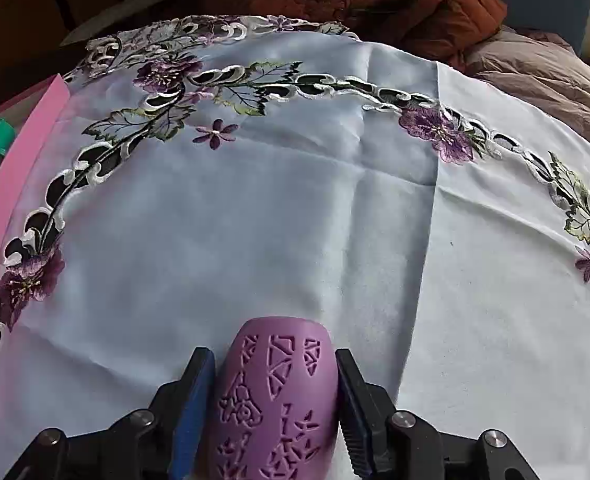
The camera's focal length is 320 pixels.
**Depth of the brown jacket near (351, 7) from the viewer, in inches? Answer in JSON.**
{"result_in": 17.1}

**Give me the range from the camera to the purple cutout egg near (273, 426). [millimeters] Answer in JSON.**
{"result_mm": 82}

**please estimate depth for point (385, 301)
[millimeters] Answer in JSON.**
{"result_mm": 135}

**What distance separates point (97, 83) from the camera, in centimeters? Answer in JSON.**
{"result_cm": 24.6}

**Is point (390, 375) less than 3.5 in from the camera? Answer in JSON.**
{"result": false}

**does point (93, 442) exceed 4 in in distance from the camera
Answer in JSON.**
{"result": false}

